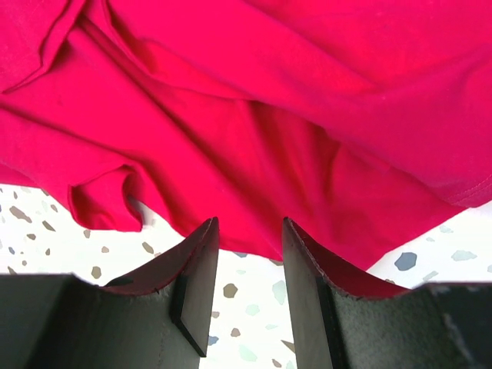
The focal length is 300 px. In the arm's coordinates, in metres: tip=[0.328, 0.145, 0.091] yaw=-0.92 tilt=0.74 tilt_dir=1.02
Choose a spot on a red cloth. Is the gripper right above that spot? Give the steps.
Red cloth: at (180, 123)
Where the gripper would land: (283, 194)
Offset right in the image: about -0.080 m
Offset up in the image: about 0.050 m
Image right, in the arm's axes = (cos(yaw), sin(yaw)) = (cos(-0.92), sin(-0.92)) = (0.606, -0.796)
Image up, in the arm's axes = (-sin(yaw), cos(yaw)) = (0.796, 0.606)
Move = offset right * image right + offset up * image up = -0.080 * (0.606, -0.796) + 0.050 * (0.796, 0.606) = (-0.009, 0.094) m
New position = tip + move = (0.328, 0.145) + (-0.009, 0.094) = (0.319, 0.239) m
Distance to move = sqrt((-0.009)^2 + 0.094^2) = 0.094 m
Lined up (within 0.02 m)? 0.094 >= 0.02, so no
